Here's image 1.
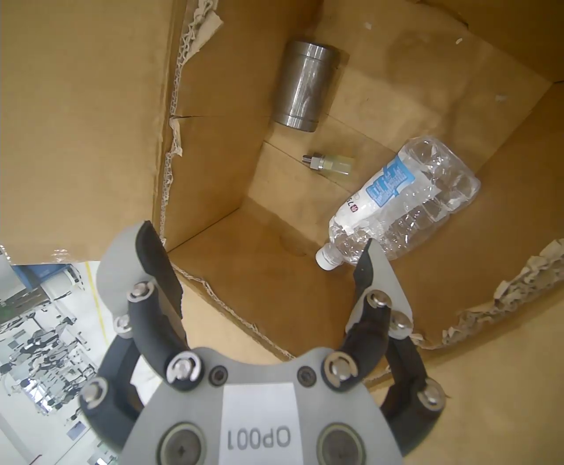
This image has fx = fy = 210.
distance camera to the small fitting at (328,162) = 0.24 metres
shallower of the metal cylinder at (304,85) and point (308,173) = the metal cylinder at (304,85)
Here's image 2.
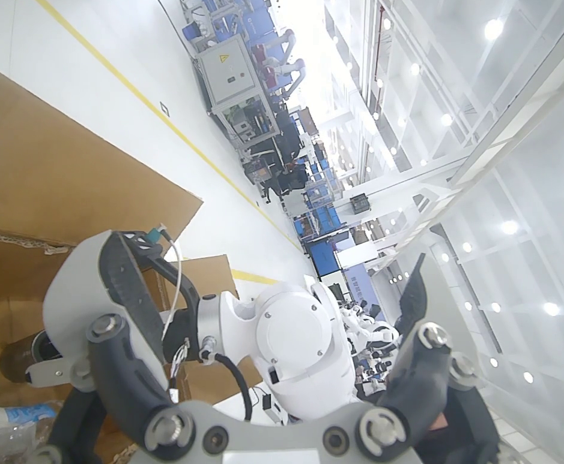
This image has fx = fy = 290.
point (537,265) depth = 5.81 metres
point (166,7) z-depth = 4.02 metres
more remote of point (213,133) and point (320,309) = point (213,133)
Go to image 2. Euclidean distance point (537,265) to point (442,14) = 5.46 metres
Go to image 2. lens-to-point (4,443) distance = 0.26 metres
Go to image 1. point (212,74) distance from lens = 0.14 metres
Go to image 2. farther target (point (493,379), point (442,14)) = point (493,379)
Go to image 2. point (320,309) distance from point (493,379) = 10.04 metres
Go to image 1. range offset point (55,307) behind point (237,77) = 3.01 metres
